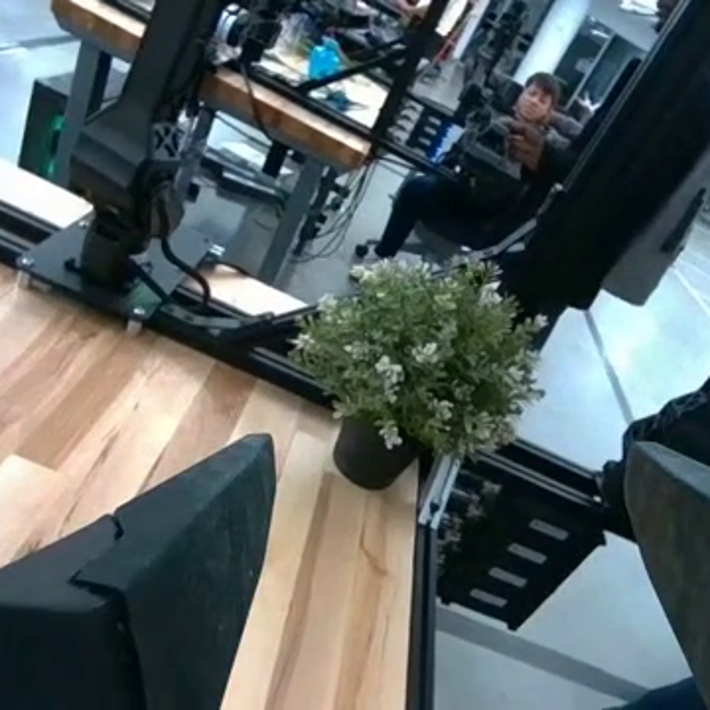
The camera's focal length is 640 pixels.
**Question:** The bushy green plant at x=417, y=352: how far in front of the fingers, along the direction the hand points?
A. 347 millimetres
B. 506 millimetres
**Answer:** A

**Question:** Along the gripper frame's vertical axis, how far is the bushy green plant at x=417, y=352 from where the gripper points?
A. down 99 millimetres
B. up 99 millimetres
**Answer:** A

